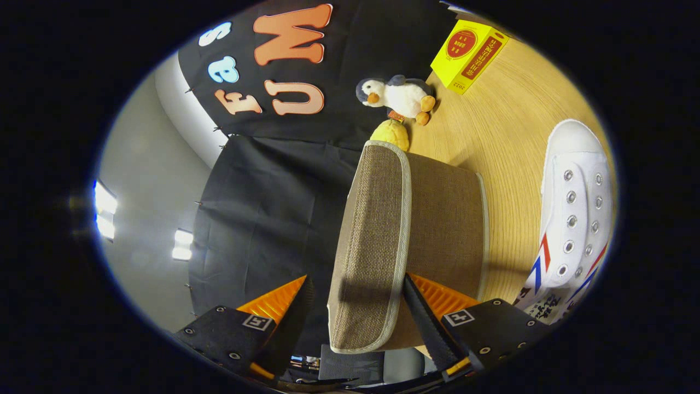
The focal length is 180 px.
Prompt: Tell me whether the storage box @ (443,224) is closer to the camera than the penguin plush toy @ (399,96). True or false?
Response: true

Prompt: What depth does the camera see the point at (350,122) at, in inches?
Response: 35 in

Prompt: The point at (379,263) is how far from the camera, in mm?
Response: 126 mm

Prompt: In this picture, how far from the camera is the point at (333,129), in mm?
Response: 972 mm

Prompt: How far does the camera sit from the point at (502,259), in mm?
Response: 149 mm

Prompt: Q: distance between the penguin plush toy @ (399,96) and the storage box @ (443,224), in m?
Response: 0.40 m

